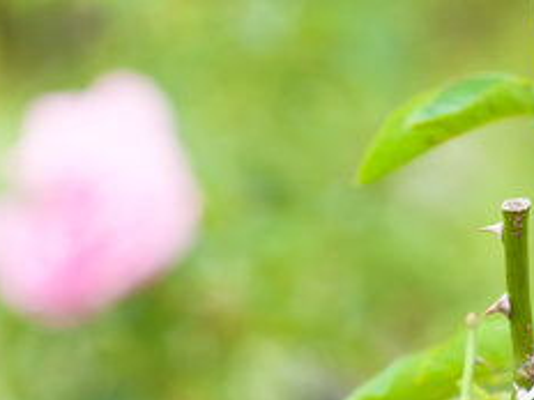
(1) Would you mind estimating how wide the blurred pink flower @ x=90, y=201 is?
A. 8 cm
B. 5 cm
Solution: A
